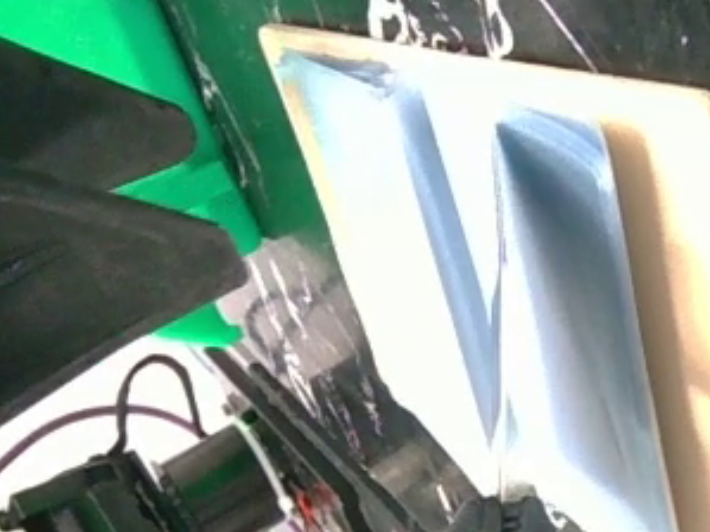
In three-dimensional space, how far apart are the point at (48,243) and the point at (383,352)? 11.2 centimetres
In this image, is the point at (575,452) over 10 centimetres away from the camera? yes
Which is more close to camera, the point at (604,210) or the point at (48,388)? the point at (604,210)
The point at (324,150) from the point at (48,181), distance? 7.7 centimetres
In three-dimensional space, how far apart are the point at (604,210) and the point at (48,388)? 11.4 centimetres
What is the distance between the camera and the point at (48,181)? 19.9 centimetres
